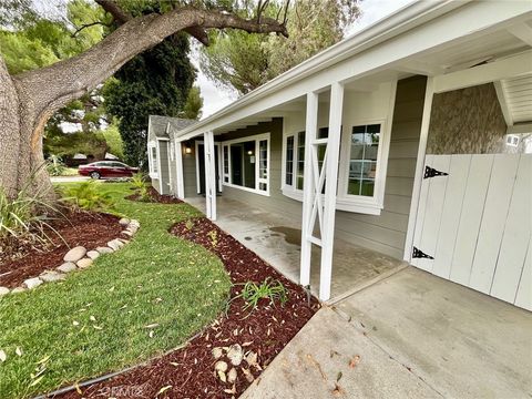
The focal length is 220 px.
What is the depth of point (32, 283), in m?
2.550
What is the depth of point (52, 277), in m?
2.705
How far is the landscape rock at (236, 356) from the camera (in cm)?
182.1
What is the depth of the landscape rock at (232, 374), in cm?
165.9
